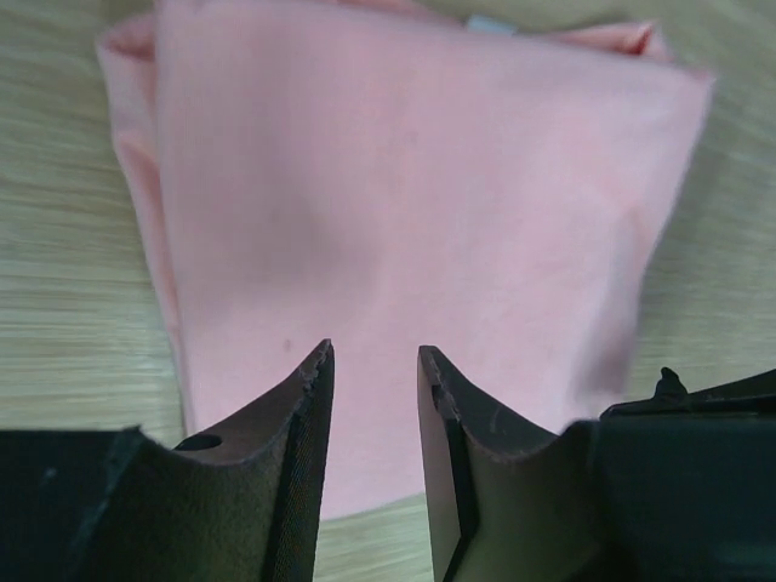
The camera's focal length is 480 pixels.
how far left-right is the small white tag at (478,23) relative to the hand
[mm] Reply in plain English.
Close to 38 mm to the right.

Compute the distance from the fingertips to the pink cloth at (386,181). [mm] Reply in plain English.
Looks like 66 mm.

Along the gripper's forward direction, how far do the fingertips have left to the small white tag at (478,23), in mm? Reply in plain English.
Looks like 111 mm.

